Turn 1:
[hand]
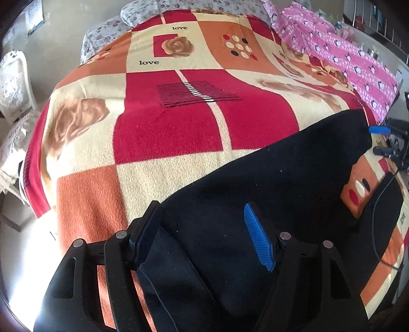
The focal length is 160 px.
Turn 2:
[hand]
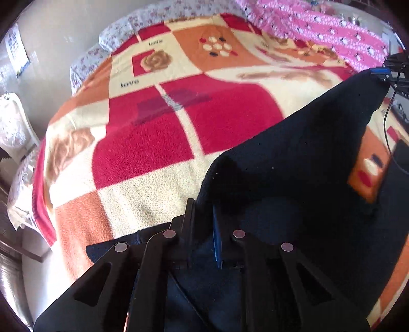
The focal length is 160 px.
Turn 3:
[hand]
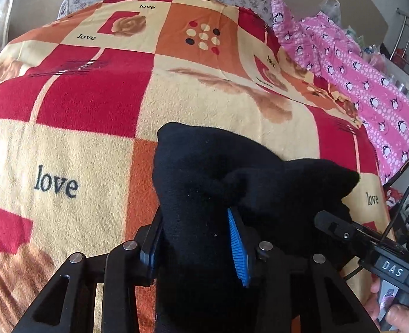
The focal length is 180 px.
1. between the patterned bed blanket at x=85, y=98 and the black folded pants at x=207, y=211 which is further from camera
The patterned bed blanket
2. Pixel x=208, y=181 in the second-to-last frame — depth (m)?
0.138 meters
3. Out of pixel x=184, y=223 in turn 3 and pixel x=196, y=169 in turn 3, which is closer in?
Pixel x=184, y=223 in turn 3
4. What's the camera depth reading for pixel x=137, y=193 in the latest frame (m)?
0.151 meters
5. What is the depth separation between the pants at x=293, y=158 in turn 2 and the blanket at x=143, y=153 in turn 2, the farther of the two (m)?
0.037 meters
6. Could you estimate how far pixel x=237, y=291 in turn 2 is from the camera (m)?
0.097 meters
